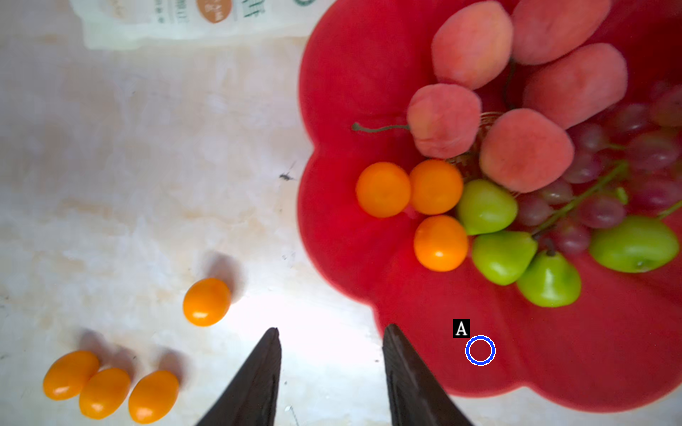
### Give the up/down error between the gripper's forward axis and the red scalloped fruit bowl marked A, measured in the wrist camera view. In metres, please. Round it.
Go 0.05m down.

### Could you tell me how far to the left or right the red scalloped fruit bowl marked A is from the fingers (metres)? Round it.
Roughly 0.09m right.

